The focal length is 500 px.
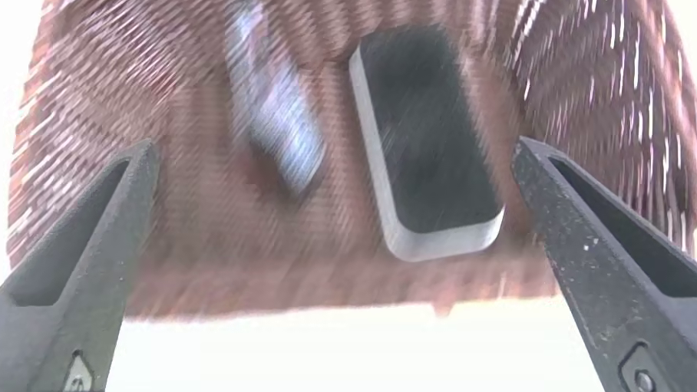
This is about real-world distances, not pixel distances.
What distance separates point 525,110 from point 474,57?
50 millimetres

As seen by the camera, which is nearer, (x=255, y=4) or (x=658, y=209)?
(x=658, y=209)

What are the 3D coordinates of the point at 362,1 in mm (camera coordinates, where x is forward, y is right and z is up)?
(298, 8, 118)

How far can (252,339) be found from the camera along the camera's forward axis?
288mm

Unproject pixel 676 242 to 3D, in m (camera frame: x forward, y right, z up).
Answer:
(0.213, 0.131, -0.018)

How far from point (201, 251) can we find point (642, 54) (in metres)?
0.255

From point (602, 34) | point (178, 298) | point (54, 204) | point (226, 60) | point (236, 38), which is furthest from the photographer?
point (226, 60)

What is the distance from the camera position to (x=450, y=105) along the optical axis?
29.8 centimetres

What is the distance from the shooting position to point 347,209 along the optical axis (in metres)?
0.309

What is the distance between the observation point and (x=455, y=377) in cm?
27.5

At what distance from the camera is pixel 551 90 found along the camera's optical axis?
299mm

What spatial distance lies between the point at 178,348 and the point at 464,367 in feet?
0.531

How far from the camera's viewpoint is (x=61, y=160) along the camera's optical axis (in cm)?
23.5

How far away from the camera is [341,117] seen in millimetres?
329

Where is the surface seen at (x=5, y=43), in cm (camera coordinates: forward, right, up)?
(38.1, -28.9, 12.8)

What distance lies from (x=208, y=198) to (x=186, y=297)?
0.383 feet

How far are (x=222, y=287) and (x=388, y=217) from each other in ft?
0.367

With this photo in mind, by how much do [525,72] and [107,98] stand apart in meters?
0.256

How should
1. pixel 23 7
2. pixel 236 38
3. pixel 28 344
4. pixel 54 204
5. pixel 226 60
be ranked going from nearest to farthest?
pixel 28 344 < pixel 54 204 < pixel 236 38 < pixel 226 60 < pixel 23 7

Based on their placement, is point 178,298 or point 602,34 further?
point 602,34

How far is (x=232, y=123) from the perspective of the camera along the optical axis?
331mm

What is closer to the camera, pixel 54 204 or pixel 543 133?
pixel 54 204

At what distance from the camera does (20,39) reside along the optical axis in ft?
1.248
